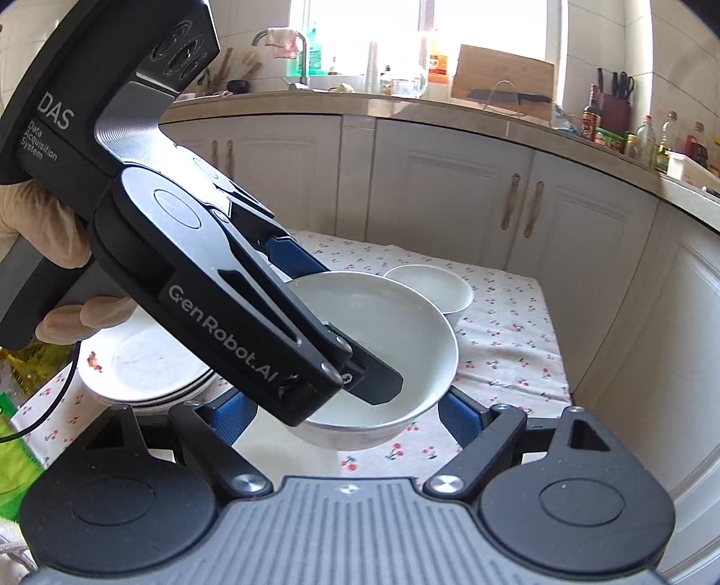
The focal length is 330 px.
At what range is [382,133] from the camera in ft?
2.380

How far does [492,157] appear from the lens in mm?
669

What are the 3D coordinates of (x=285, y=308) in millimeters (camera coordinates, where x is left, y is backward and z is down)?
(19, -99, 0)

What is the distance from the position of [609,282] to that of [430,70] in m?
0.945

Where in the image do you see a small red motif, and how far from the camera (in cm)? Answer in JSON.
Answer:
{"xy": [93, 362], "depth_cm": 28.7}

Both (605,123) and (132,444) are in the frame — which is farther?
(605,123)

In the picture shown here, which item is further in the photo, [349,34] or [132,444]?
[349,34]

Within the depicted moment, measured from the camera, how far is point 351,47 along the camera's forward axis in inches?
42.11

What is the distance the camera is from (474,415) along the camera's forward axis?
0.101m

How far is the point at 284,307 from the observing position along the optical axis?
3.91 inches

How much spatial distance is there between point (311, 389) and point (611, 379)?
37.90 inches

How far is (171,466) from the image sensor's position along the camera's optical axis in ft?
0.188

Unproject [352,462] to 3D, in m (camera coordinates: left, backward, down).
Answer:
(-0.003, -0.252, 0.124)

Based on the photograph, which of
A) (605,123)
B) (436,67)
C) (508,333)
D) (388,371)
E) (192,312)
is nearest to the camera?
(192,312)

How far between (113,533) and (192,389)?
0.248m

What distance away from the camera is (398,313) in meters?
0.179

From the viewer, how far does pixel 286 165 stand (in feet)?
2.775

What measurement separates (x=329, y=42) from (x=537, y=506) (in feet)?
5.101
